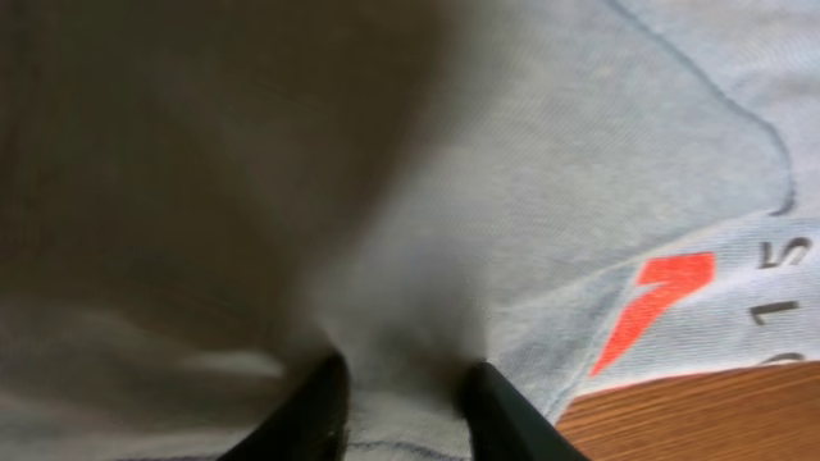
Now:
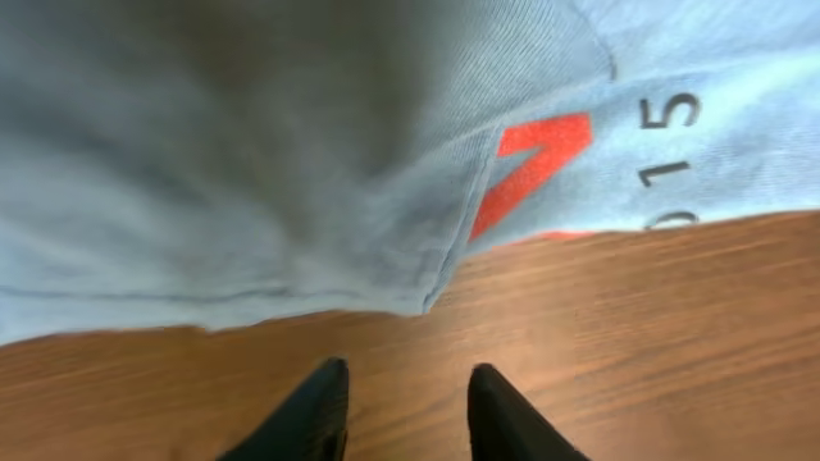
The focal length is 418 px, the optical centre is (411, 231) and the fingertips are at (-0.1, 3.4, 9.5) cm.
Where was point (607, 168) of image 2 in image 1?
[719, 303]
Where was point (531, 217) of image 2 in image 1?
[647, 354]
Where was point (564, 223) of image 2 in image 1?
[681, 361]
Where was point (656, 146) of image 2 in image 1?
[766, 284]
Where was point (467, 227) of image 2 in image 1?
[589, 366]
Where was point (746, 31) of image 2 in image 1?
out of view
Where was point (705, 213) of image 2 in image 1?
[813, 354]
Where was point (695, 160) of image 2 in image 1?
[803, 300]
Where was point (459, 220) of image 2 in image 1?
[583, 359]
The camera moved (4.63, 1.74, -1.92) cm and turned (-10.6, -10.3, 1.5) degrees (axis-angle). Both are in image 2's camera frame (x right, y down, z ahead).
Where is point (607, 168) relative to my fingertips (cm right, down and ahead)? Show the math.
Match in image 1: (719, 303)
Lens distortion: small
With the camera's turn undone = (719, 303) rotated by (10.6, 10.3, -1.5) degrees = (849, 220)
Disparity in x = 849 - 607 = 242 px
Pixels from centre = 849 - 411 = 438 px
Depth = (focal length * move right - pixels from centre * move ahead) / disparity = (418 * 4.63 - 438 * (-1.92)) / 242 = (1935.34 - (-840.96)) / 242 = 2776.3 / 242 = 11.5 cm
Right of the camera = (x - centre x) * depth / focal length = (607 - 411) * 11.5 / 418 = 5.4 cm
Down from the camera = (y - centre y) * depth / focal length = (168 - 231) * 11.5 / 418 = -1.7 cm
Offset = (right, down, depth) - fingertips = (5.4, -1.7, 11.5) - (-0.1, 3.4, 9.5) = (5.5, -5.1, 2.0) cm
Would closing now pinch that exact spot? no
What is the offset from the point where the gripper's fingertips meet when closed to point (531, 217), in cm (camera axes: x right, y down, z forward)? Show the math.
Match in image 1: (647, 354)
Lens distortion: small
With the camera's turn undone = (647, 354) rotated by (10.6, 10.3, -1.5) degrees = (749, 276)
Disparity in x = 749 - 531 = 218 px
Pixels from centre = 749 - 411 = 338 px
Depth = (focal length * move right - pixels from centre * move ahead) / disparity = (418 * 4.63 - 338 * (-1.92)) / 218 = (1935.34 - (-648.96)) / 218 = 2584.3 / 218 = 11.9 cm
Right of the camera = (x - centre x) * depth / focal length = (531 - 411) * 11.9 / 418 = 3.4 cm
Down from the camera = (y - centre y) * depth / focal length = (217 - 231) * 11.9 / 418 = -0.4 cm
Offset = (right, down, depth) - fingertips = (3.4, -0.4, 11.9) - (-0.1, 3.4, 9.5) = (3.5, -3.8, 2.4) cm
Would closing now pinch that exact spot? no
